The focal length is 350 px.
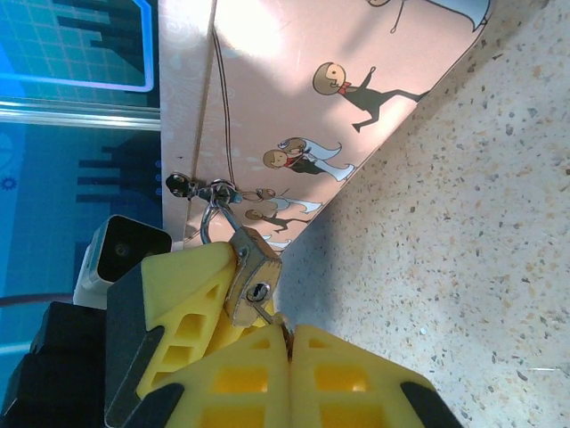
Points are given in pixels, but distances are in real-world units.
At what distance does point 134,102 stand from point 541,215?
873 millimetres

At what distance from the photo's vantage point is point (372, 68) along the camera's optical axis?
0.118 metres

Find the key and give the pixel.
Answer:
[279,318]

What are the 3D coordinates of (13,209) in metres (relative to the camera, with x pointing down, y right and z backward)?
(-0.017, -0.550, -0.696)

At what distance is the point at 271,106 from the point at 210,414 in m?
0.105

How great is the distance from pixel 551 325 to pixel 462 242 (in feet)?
0.150

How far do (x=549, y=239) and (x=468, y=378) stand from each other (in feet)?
0.237

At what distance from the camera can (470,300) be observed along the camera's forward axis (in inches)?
5.91

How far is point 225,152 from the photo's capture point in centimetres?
15.3

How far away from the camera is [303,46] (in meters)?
0.111

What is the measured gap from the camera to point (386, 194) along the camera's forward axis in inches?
8.12

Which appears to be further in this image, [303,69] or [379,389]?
[303,69]

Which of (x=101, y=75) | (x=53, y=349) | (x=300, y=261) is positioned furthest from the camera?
(x=101, y=75)

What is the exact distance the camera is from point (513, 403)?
132 millimetres

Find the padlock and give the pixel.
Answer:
(252, 272)

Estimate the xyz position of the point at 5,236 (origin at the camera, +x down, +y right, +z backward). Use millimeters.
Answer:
(37, -547, -673)

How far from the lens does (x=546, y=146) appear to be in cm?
11.9

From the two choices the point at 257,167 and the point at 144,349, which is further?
the point at 257,167

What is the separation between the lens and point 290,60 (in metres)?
0.115
